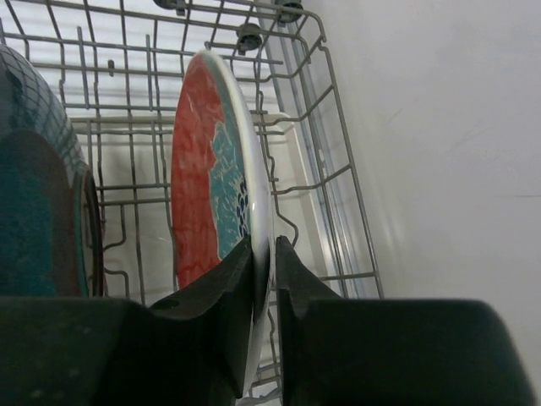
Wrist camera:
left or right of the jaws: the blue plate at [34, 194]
left

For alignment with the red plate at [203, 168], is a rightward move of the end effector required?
no

